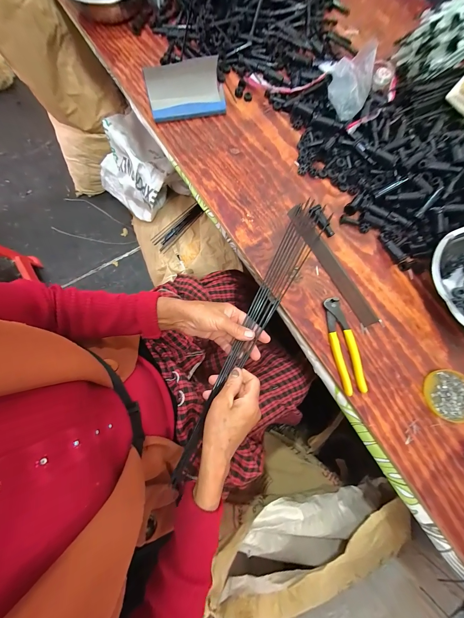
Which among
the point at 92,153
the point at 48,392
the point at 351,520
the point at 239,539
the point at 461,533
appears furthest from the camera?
the point at 92,153

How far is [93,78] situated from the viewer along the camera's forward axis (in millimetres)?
883

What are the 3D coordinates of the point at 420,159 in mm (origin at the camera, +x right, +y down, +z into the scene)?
(361, -288, 453)

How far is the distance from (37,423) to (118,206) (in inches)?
57.29

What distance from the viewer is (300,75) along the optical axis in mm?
551

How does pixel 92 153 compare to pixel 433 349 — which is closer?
pixel 433 349

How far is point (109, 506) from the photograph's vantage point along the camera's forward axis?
19.1 centimetres

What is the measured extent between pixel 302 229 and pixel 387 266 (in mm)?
182

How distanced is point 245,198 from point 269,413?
0.46 metres

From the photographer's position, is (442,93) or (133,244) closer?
(442,93)

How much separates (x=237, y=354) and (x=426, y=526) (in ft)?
1.36

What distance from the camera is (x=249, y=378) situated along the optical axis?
0.37 m

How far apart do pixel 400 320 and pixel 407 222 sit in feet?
0.65

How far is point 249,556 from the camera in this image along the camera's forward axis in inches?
20.27

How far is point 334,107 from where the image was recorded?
50.7 cm

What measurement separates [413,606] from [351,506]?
0.24 metres

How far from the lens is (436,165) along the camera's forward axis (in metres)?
0.46

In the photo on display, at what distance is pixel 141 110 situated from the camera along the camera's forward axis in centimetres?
55.6

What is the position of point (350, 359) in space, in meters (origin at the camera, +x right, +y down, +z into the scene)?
(0.206, 0.088, 0.413)

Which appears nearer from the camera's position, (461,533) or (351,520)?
(461,533)

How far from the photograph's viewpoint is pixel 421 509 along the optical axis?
38.1 centimetres

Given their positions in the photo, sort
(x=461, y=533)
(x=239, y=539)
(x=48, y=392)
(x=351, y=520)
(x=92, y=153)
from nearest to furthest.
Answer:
(x=48, y=392)
(x=461, y=533)
(x=239, y=539)
(x=351, y=520)
(x=92, y=153)

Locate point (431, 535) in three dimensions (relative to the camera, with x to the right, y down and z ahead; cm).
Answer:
(32.2, 36.6, 38.0)
